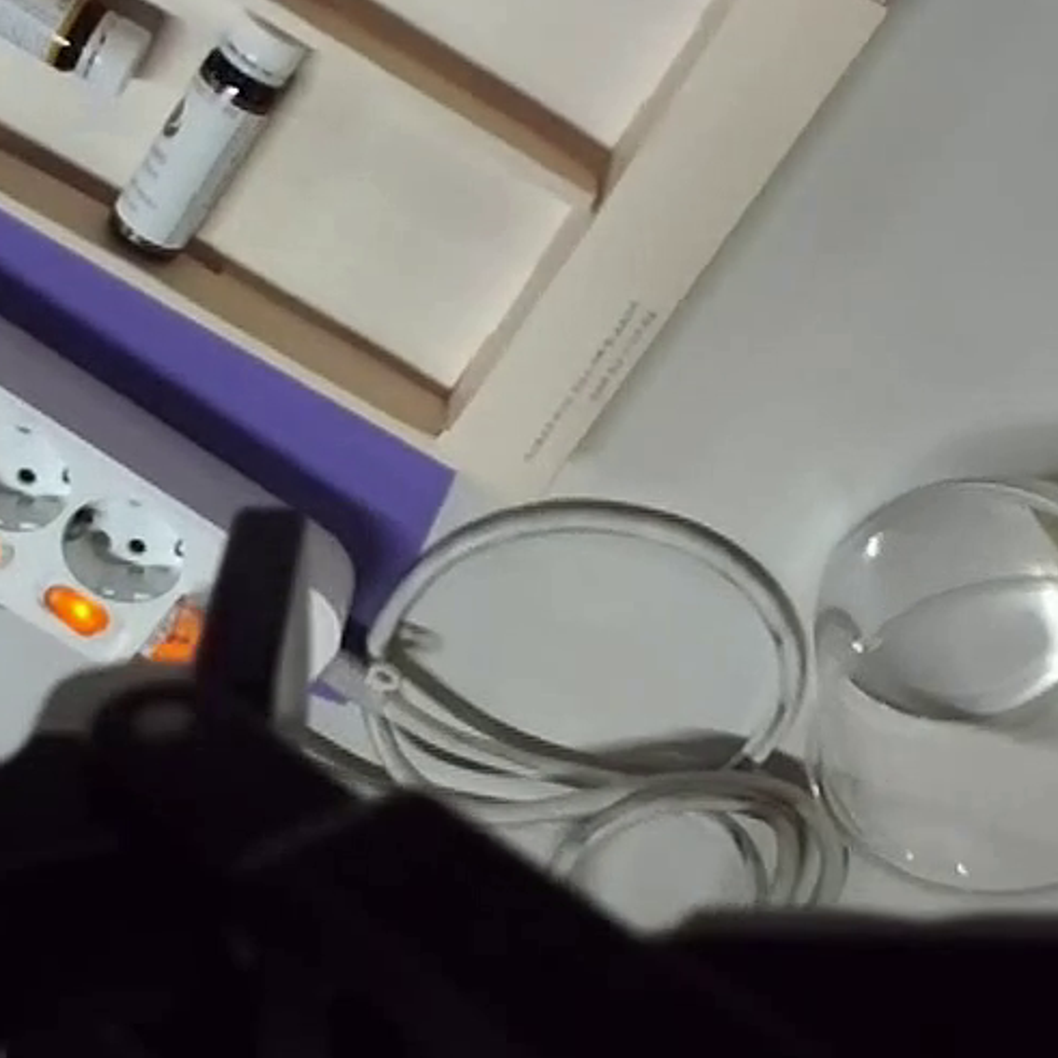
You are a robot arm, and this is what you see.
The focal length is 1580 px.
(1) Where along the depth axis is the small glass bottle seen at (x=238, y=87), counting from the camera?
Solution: 0.448 m
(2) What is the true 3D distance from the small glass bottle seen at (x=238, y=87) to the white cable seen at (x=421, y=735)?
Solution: 0.242 m
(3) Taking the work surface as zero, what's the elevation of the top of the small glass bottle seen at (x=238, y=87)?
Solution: 0.029 m
